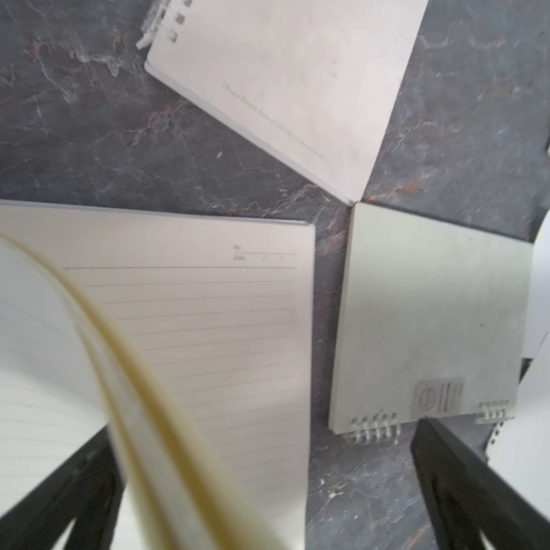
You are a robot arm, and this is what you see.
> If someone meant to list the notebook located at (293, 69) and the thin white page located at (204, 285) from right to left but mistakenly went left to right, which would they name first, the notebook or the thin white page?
the thin white page
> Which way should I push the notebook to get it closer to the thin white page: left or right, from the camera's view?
left
